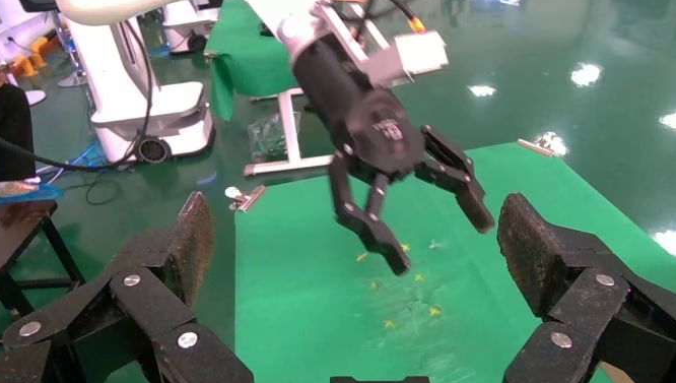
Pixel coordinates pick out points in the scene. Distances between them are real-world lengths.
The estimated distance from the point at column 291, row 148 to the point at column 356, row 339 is 177.4 centimetres.
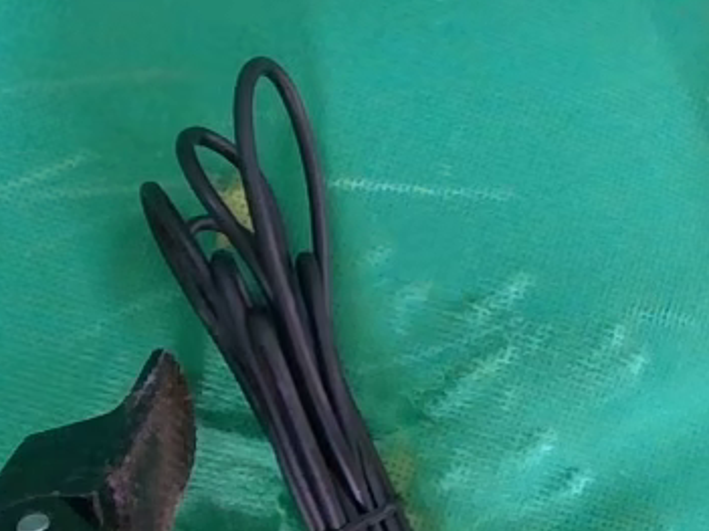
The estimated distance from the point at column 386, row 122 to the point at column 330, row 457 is 6.6 centimetres.
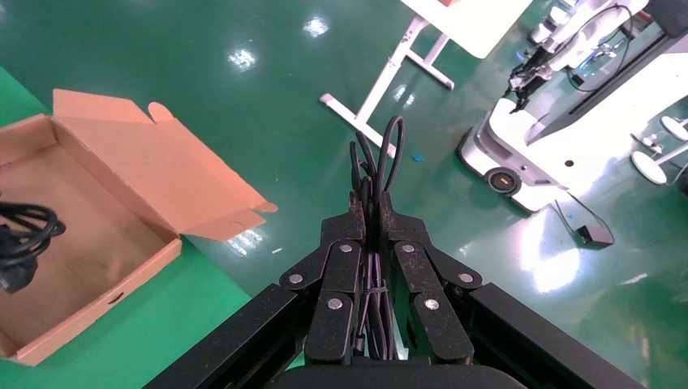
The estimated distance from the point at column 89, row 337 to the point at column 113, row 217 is 15.1 centimetres.
